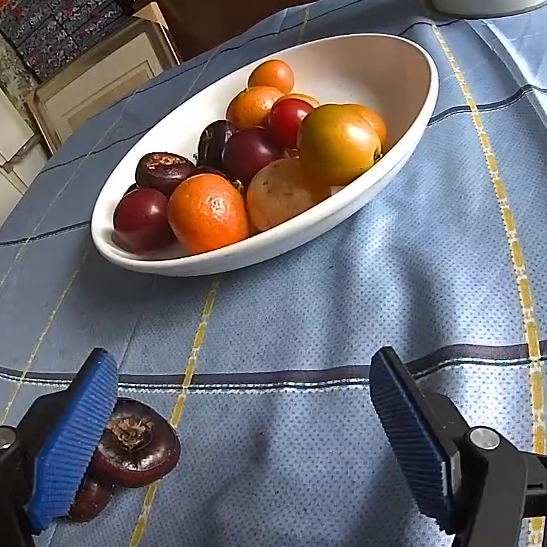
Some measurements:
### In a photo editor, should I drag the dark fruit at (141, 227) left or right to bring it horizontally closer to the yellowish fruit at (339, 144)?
right

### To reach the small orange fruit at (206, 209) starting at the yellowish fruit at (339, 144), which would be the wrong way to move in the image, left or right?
right

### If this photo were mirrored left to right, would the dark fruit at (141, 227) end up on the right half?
yes

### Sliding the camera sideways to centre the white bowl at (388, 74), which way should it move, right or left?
right

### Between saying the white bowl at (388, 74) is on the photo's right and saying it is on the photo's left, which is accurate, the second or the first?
the first

